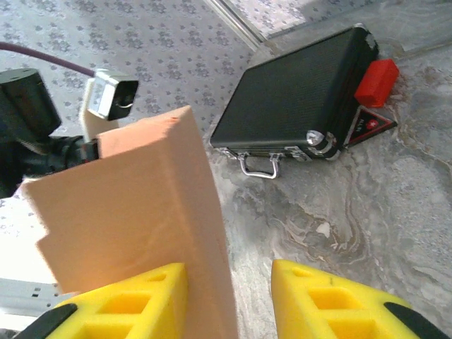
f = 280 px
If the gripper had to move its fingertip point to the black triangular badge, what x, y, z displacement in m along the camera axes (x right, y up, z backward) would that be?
(0.193, 0.098, -0.279)
